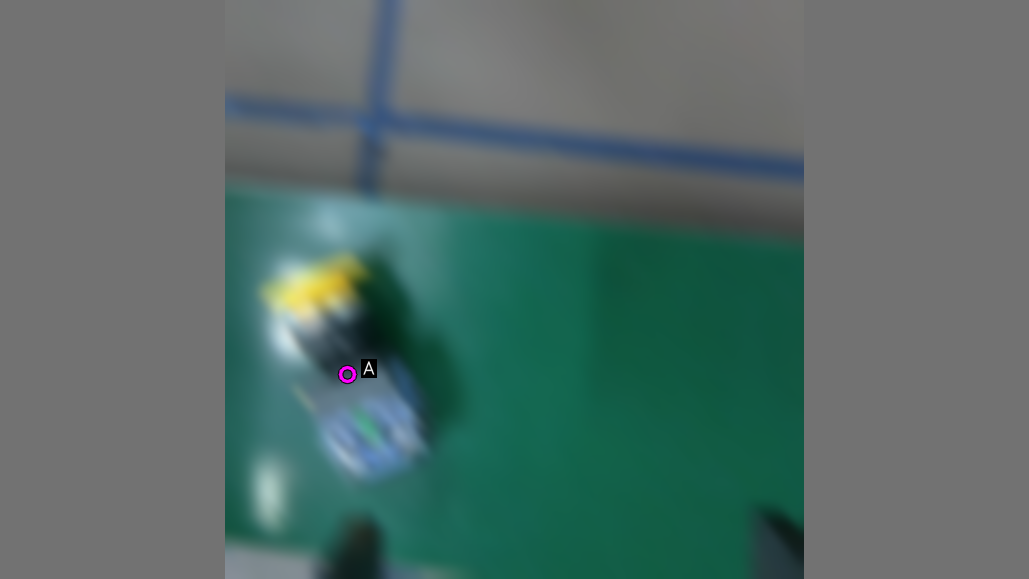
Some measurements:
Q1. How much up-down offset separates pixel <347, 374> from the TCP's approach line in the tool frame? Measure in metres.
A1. up 0.025

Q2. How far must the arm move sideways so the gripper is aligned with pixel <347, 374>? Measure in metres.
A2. left 0.077

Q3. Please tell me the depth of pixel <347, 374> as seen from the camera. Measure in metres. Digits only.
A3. 0.230

